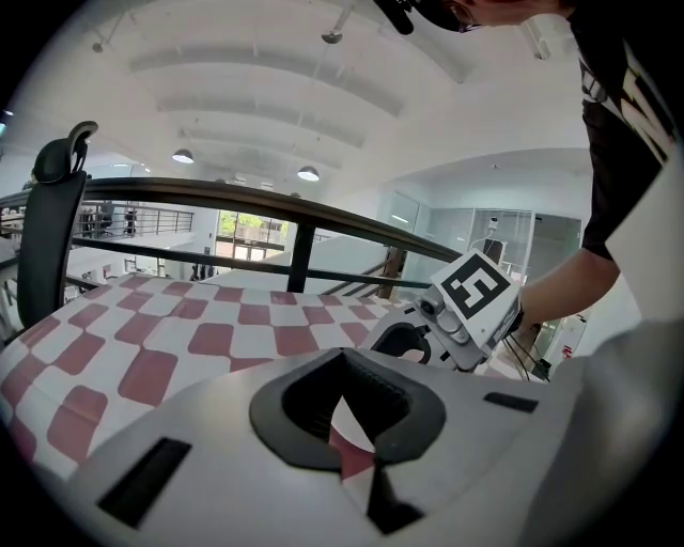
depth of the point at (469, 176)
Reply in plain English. The point at (469, 176) appears at a camera distance of 193.8 centimetres.
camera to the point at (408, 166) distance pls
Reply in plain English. Along the camera's viewing axis, the point at (408, 166) is 235.5 centimetres out.
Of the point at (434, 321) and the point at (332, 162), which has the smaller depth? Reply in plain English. Looking at the point at (434, 321) and the point at (332, 162), what sits nearer the lens is the point at (434, 321).
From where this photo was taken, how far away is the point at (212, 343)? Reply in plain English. The estimated depth of the point at (212, 343) from the camera is 20.5 centimetres.
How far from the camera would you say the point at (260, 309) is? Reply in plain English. The camera sees the point at (260, 309) at a depth of 35.2 centimetres.
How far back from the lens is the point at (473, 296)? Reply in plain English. The distance between the lens and the point at (473, 296) is 12.7 centimetres.
